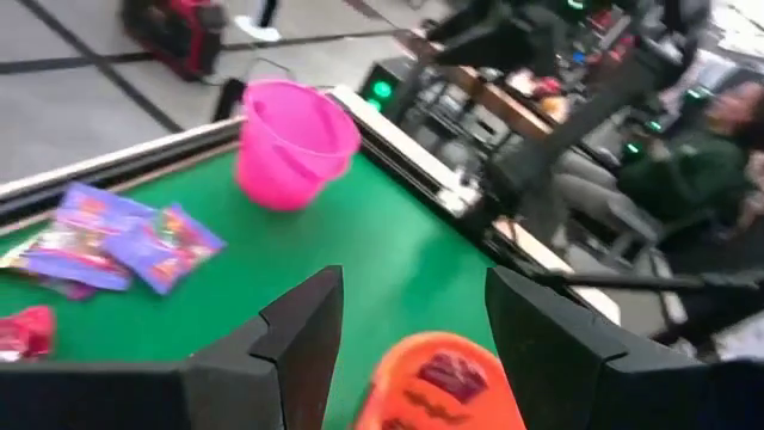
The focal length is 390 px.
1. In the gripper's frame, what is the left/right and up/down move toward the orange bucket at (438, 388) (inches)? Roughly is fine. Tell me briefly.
Just 2 inches right and 8 inches down.
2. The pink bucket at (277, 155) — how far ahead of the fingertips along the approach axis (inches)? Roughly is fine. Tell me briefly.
The pink bucket at (277, 155): 13 inches.
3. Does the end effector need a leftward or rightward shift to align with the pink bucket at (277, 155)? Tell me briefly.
From what I can see, left.
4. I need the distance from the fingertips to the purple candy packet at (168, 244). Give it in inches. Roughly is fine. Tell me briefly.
14 inches away.
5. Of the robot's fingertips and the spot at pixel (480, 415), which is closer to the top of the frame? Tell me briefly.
The robot's fingertips are closer to the top edge than the spot at pixel (480, 415).
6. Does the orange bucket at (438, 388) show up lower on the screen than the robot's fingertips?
Yes.
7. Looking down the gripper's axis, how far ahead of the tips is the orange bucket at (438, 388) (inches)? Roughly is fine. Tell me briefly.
Looks like 7 inches.
